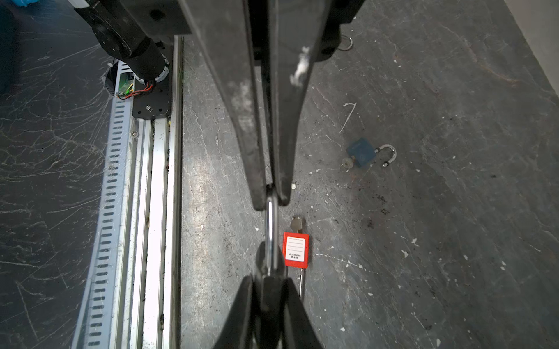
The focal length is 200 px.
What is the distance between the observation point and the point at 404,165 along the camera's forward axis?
340 millimetres

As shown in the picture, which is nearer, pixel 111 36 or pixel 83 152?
pixel 111 36

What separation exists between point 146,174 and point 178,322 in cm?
23.0

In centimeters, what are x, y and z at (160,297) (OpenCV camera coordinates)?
(-16.3, 17.8, 30.3)

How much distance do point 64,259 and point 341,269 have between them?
44.1cm

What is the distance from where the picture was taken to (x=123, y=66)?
41.3 centimetres

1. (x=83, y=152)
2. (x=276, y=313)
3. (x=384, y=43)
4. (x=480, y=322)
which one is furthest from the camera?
(x=384, y=43)

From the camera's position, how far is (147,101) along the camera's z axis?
378 millimetres

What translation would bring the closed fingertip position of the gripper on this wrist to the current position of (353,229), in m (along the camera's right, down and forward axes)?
(0.139, 0.034, 0.222)

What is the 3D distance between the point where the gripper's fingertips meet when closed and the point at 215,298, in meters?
0.25

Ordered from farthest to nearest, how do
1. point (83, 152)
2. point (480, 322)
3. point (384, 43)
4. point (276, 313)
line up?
1. point (384, 43)
2. point (83, 152)
3. point (480, 322)
4. point (276, 313)

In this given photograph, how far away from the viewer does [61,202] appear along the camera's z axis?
34.0 centimetres

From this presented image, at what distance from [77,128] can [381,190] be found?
0.57 meters

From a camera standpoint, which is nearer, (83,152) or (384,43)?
(83,152)

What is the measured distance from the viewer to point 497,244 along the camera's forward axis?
0.30m

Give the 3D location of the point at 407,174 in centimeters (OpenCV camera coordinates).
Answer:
(23.9, 0.2, 33.6)

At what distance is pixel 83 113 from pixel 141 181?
7.47 inches

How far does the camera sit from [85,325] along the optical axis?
0.956ft

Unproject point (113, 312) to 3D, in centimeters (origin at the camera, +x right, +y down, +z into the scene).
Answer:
(-22.9, 19.5, 29.5)

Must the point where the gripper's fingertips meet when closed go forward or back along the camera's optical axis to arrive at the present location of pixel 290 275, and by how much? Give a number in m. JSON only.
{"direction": "forward", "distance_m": 0.208}

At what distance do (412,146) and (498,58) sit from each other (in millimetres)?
263

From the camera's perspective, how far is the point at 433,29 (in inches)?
16.28

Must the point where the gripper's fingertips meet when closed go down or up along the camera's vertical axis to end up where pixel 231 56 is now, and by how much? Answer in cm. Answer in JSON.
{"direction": "up", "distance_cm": 8.5}

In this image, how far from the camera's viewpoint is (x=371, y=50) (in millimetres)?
405

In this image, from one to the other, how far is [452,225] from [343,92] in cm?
27.7

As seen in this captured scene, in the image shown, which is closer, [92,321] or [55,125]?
[92,321]

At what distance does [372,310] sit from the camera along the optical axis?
0.940ft
